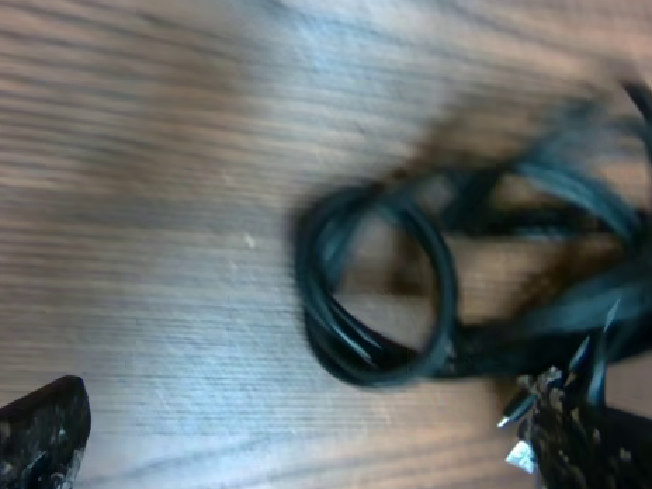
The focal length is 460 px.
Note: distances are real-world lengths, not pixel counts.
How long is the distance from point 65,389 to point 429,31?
0.455ft

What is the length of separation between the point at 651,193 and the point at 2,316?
0.239 meters

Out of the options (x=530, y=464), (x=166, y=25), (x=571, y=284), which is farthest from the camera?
(x=530, y=464)

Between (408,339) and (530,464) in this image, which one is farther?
(530,464)

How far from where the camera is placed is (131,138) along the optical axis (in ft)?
0.452

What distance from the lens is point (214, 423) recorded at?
174 mm

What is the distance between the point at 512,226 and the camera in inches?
6.72

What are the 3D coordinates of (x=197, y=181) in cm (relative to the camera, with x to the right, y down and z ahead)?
(-4.1, -2.0, 14.5)

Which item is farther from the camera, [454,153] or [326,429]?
[326,429]

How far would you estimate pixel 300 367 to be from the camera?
0.568 feet

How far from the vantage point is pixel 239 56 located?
136 millimetres

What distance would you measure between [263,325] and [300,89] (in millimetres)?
82

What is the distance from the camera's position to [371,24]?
140mm

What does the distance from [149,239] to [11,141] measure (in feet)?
0.158

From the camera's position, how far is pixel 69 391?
8.7 cm

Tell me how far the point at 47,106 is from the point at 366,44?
9.7 cm

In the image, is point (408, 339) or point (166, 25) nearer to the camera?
point (166, 25)

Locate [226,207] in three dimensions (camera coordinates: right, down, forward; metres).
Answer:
(-0.033, -0.012, 0.149)

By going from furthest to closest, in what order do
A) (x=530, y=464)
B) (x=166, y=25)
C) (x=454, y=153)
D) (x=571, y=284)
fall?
(x=530, y=464), (x=571, y=284), (x=454, y=153), (x=166, y=25)

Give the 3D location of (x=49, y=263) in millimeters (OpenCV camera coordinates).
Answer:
(-89, 6, 145)

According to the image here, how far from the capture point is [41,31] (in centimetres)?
12.5

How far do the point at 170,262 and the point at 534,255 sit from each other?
13.5 cm

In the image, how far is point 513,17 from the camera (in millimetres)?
148
